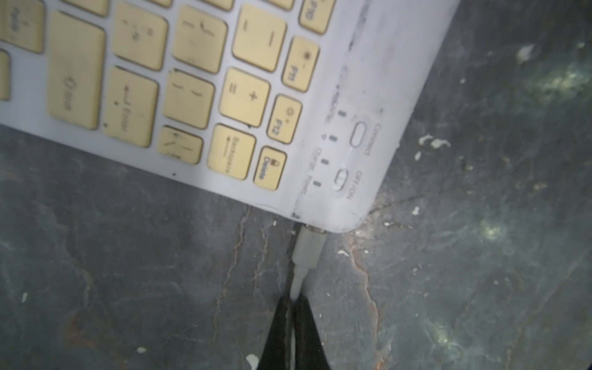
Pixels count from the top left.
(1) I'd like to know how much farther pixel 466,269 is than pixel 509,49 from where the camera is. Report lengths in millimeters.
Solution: ~23 mm
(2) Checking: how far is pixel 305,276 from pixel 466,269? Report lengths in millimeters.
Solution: ~75 mm
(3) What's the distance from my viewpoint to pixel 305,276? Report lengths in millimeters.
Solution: ~92 mm
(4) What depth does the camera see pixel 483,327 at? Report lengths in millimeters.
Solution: ~105 mm
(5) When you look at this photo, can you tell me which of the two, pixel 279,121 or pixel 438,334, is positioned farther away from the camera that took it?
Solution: pixel 438,334
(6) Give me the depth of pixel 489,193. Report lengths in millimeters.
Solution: ~86 mm
